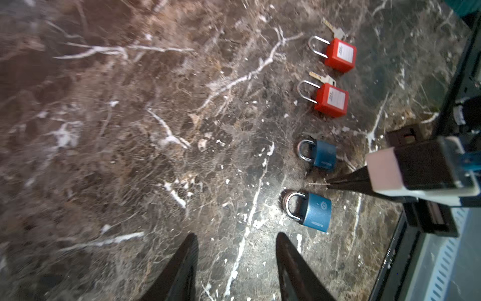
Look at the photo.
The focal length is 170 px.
Q1. Estimate the position of the key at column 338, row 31 with respect to the gripper's fingertips: three numbers x, y, z in cm, camera axes x right, y up, z backward.
A1. 19.3, 24.7, -21.9

